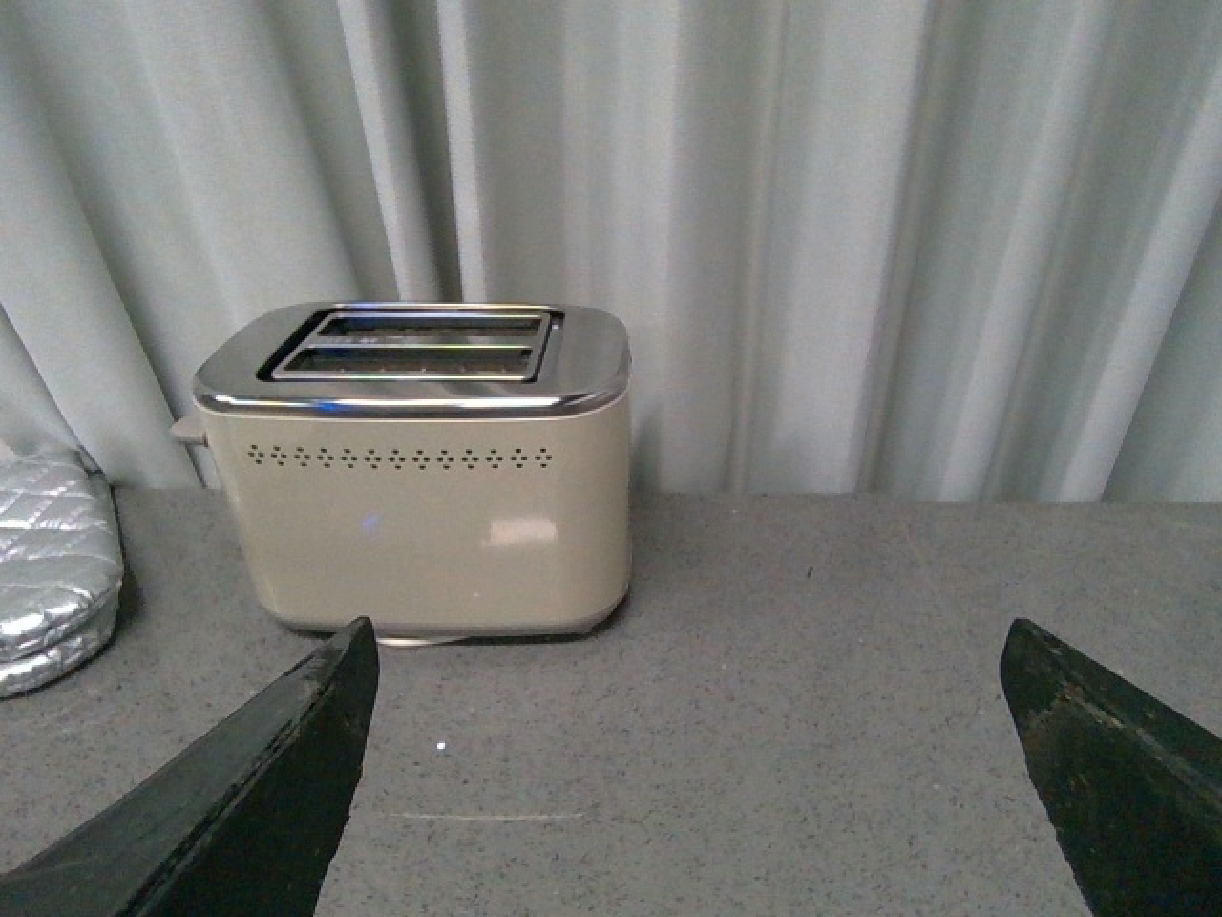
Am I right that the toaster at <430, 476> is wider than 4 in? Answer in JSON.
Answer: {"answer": true}
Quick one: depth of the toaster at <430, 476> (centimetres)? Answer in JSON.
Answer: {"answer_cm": 41.8}
